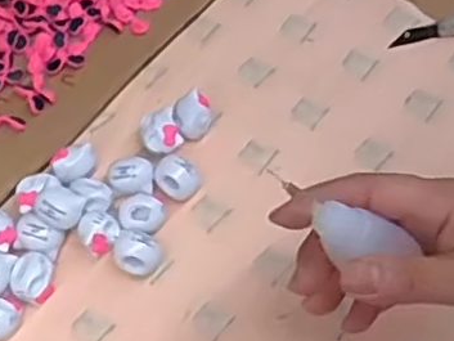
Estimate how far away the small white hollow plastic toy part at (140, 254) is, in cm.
42.0
